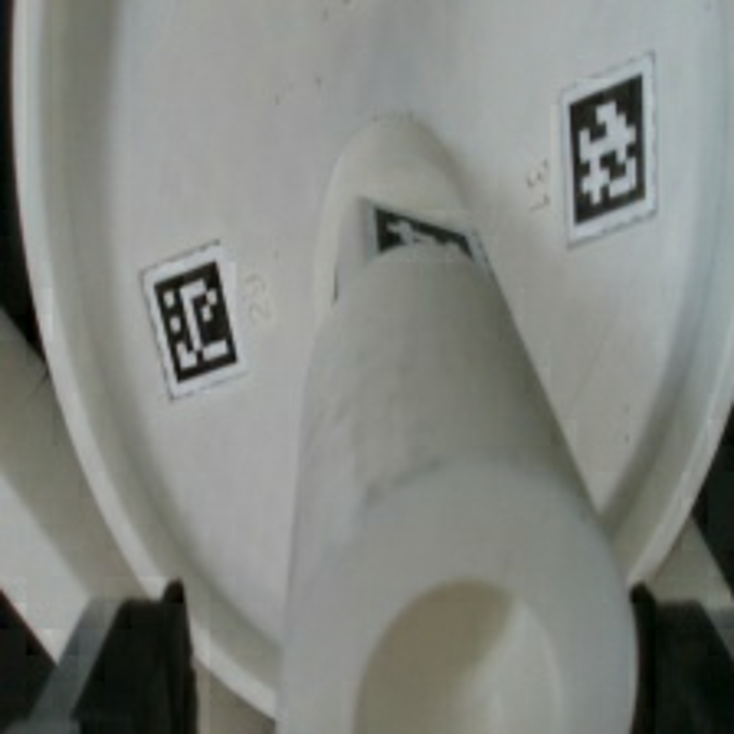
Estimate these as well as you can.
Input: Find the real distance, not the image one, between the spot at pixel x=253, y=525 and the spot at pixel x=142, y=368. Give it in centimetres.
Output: approximately 4.5 centimetres
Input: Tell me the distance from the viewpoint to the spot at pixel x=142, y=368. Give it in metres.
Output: approximately 0.160 metres
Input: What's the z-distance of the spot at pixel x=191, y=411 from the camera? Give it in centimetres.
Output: approximately 16.4 centimetres
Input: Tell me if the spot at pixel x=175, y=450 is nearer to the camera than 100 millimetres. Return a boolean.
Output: false
